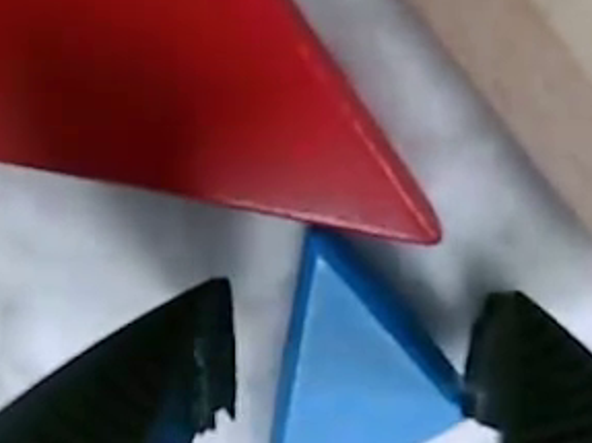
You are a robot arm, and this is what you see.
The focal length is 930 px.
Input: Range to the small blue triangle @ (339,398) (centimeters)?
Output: 12.0 cm
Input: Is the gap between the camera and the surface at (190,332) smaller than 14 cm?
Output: yep
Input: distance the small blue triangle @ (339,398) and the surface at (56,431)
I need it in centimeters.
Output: 3.8 cm
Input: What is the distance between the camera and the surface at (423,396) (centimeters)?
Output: 11.9 cm
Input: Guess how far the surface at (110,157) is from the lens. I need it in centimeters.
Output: 10.6 cm
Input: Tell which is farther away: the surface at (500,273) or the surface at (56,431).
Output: the surface at (500,273)
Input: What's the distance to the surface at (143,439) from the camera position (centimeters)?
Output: 9.5 cm
